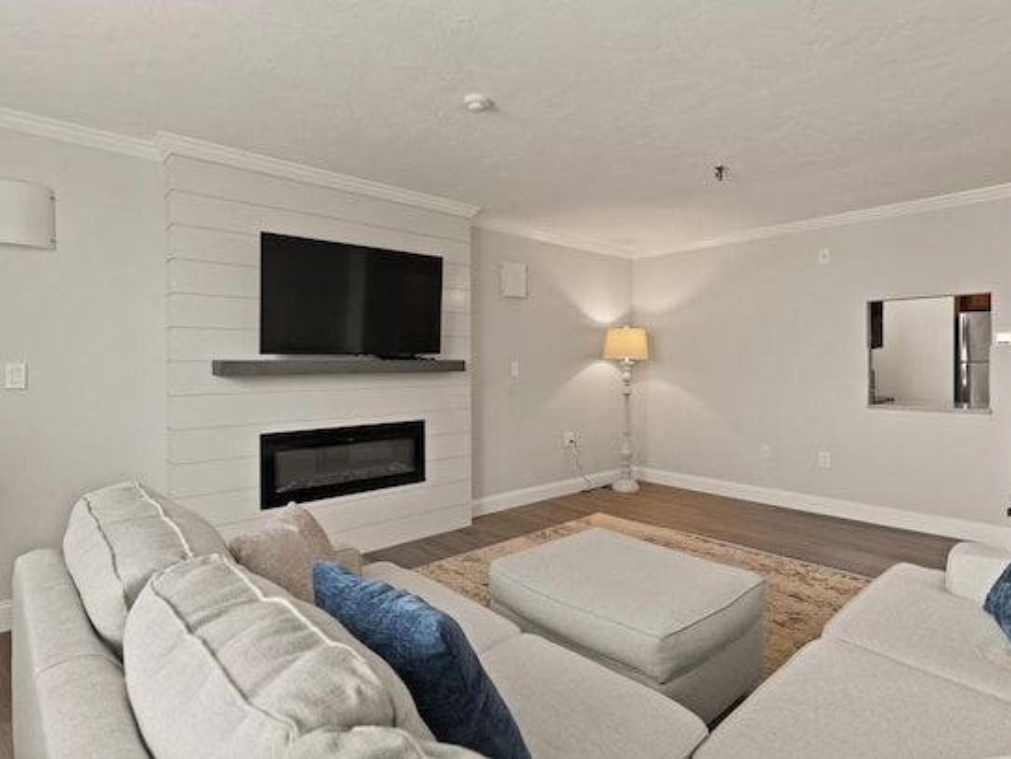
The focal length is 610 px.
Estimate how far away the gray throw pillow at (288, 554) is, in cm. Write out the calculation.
Edges: (229, 541), (313, 589)
True span ≈ 25.9 cm
Span in pixels = √((313 - 229)² + (589 - 541)²) = 97 px
Depth = focal length · true span / span in pixels = 610 · 25.9 / 97 = 162.9 cm
